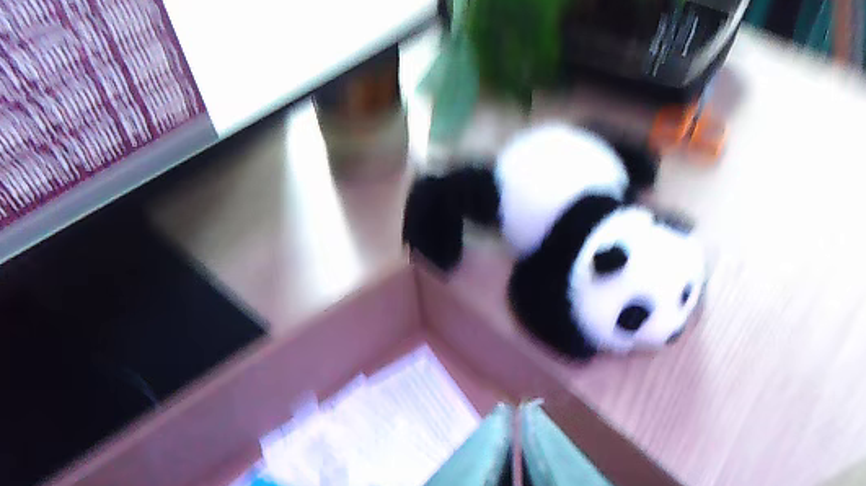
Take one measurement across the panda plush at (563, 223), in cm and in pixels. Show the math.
True size ≈ 15.1 cm
Edges: (478, 165), (690, 312)
Size in the image = √((690 - 478)² + (312 - 165)²) = 258 px
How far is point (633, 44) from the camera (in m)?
0.564
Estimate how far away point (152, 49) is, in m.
0.321
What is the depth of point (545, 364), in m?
0.346
